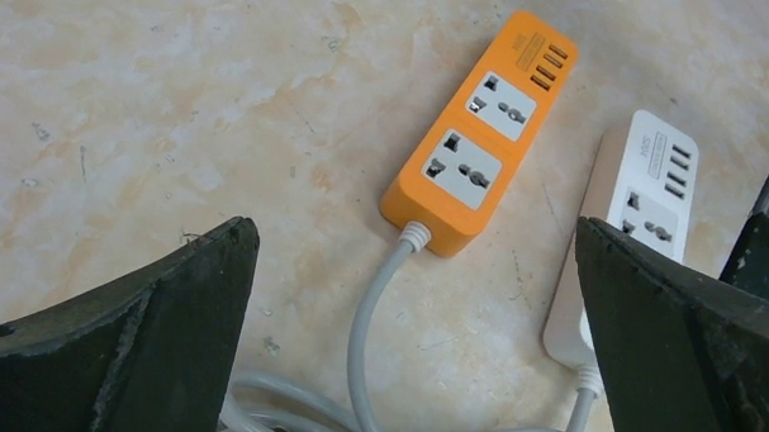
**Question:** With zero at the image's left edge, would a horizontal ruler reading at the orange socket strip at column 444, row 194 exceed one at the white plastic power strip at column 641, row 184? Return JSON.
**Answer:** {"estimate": "no"}

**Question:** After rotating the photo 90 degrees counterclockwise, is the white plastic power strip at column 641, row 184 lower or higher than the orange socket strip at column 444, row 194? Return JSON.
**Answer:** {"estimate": "higher"}

